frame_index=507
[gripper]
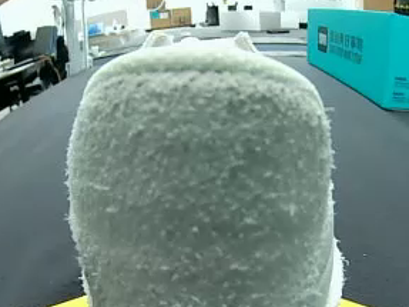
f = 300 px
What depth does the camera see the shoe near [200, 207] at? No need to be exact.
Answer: 6 cm.
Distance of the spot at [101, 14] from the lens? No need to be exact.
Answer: 395 cm.
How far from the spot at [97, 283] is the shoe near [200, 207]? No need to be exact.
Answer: 3 cm.
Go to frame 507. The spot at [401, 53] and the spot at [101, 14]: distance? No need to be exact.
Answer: 448 cm.
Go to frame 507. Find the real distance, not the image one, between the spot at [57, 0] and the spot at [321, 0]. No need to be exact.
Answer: 338 cm.
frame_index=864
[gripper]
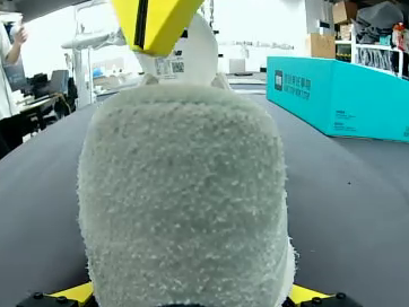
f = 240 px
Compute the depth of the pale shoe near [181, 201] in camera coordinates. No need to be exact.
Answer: 5 cm.
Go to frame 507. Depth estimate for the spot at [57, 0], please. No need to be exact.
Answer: 170 cm.
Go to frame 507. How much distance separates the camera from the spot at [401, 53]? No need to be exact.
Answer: 33 cm.
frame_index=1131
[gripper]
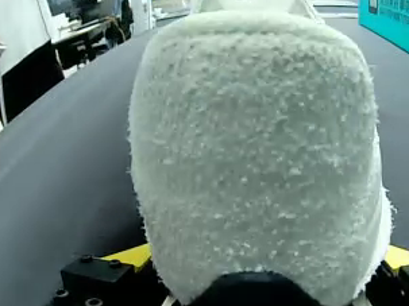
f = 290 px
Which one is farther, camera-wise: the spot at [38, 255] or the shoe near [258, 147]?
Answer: The spot at [38, 255].
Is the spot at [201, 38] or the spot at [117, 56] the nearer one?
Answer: The spot at [201, 38].
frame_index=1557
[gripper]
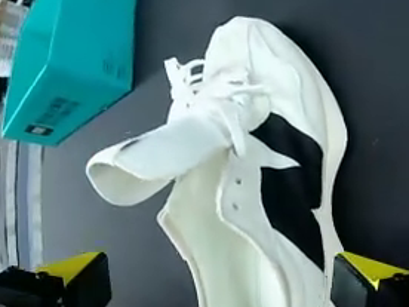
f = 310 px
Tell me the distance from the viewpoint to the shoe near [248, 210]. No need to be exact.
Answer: 17 cm.
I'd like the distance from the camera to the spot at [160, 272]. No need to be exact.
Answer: 37 cm.
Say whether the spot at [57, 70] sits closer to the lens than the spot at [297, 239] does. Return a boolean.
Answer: False
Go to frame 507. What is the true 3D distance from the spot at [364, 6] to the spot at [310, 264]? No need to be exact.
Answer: 290 cm.
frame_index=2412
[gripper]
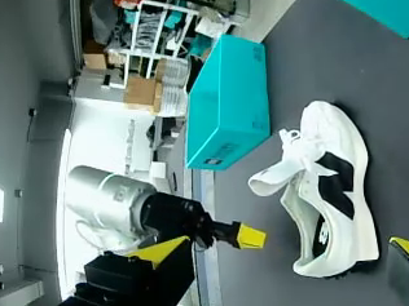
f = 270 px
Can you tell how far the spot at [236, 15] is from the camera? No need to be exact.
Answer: 310 cm.
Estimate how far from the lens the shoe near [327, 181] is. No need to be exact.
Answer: 35 cm.
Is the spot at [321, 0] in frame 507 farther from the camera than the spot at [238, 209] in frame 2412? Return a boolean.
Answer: True
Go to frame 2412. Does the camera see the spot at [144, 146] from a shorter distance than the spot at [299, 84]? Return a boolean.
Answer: False
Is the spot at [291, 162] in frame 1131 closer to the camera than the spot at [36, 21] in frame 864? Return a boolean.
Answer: True
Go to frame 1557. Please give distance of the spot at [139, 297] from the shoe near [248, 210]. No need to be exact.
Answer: 30 cm.
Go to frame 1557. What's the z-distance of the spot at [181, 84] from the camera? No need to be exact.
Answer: 23 cm.
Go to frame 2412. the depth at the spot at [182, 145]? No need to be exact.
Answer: 190 cm.
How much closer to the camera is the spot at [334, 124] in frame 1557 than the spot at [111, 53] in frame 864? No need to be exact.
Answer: 369 cm.
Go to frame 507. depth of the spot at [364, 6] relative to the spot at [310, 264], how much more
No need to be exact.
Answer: 213 cm.
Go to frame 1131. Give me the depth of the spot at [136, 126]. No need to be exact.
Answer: 7 cm.
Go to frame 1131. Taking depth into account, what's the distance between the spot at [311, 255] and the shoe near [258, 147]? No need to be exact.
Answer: 3 cm.
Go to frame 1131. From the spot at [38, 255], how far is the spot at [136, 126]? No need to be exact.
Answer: 15 cm.
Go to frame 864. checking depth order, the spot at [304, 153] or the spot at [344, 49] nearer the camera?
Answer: The spot at [304, 153].
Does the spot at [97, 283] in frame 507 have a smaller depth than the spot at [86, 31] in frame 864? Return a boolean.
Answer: True
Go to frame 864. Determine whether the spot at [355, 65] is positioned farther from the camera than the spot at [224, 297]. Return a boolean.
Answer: True
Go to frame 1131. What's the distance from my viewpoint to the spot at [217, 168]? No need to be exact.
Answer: 6 cm.
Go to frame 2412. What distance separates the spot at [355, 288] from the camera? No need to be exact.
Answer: 35 cm.
